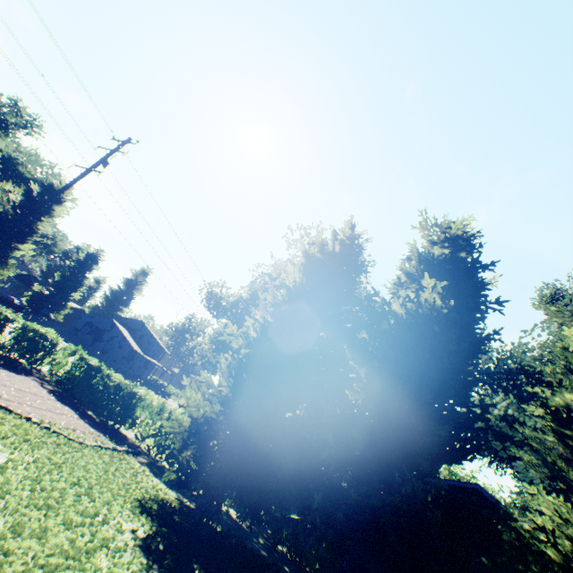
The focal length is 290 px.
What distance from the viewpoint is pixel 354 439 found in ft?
26.4

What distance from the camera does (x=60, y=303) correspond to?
4853 centimetres

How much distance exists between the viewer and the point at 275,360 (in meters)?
9.34

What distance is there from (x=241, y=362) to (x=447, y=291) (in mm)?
8133

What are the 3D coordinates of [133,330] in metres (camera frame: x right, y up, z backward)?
(-31.85, -9.25, -59.78)

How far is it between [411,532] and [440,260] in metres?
8.16

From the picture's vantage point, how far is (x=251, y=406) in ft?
30.8

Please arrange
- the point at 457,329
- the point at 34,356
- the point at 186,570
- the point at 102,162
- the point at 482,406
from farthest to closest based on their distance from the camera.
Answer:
1. the point at 102,162
2. the point at 34,356
3. the point at 457,329
4. the point at 482,406
5. the point at 186,570

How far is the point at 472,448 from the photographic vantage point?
7.96 m

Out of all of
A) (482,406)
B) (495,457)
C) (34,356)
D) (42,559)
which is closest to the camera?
(42,559)

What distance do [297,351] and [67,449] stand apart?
7.21 metres

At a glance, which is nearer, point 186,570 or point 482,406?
point 186,570

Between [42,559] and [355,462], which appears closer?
[42,559]

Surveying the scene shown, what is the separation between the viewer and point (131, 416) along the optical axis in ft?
41.6

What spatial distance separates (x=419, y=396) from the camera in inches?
307

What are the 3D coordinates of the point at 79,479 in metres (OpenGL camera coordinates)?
(-4.63, -4.31, -6.39)

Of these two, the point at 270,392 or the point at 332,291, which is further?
the point at 332,291

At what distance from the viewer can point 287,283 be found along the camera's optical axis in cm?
1052

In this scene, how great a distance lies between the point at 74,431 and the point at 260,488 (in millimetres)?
6396

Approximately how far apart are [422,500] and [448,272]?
24.6 ft

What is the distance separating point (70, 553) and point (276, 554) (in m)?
7.42

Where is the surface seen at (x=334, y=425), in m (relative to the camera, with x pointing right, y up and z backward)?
(1.26, -3.65, -7.51)

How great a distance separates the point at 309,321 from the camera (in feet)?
35.4
